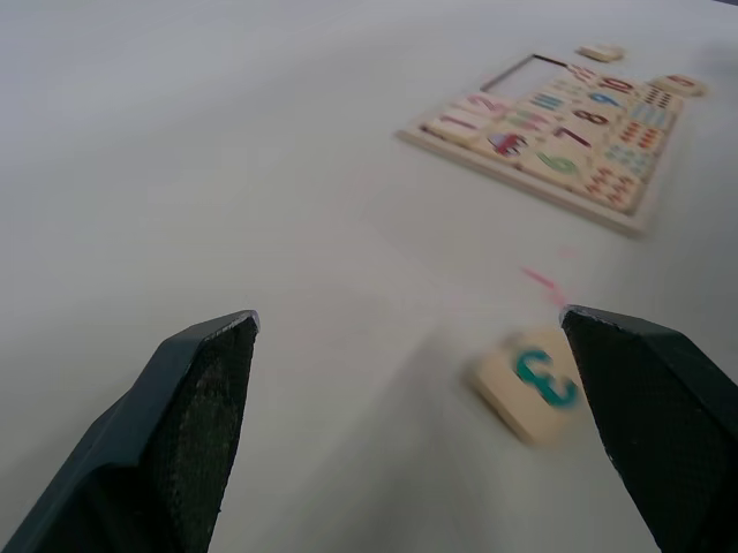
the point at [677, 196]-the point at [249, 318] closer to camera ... point at [249, 318]
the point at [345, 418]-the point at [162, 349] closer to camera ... point at [162, 349]
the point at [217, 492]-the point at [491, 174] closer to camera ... point at [217, 492]
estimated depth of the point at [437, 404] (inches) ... 5
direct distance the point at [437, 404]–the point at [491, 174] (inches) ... 5
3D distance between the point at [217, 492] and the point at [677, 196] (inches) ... 10
